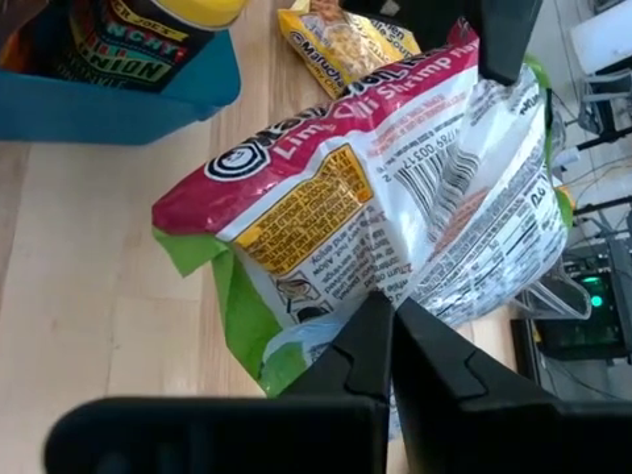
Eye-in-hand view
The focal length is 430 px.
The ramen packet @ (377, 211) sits 10 cm from the camera.
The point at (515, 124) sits 12 cm from the camera.
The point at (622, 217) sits 334 cm from the camera.
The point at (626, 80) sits 350 cm from the camera.
